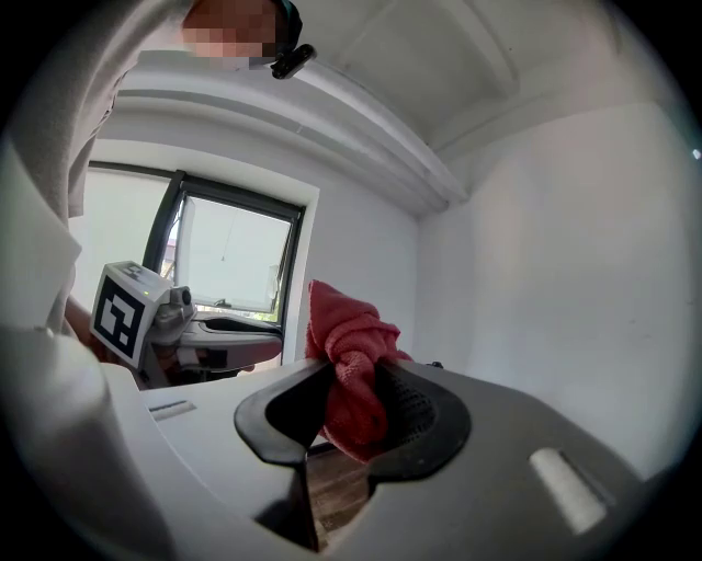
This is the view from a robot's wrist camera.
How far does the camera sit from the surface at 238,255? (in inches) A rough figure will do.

45in.

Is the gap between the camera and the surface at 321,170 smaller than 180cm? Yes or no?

Yes.

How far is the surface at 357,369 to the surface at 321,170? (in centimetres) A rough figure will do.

125cm.

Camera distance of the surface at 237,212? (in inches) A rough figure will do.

42in.

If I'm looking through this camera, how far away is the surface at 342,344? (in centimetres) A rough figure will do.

9cm.

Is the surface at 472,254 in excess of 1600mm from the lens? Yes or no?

No.

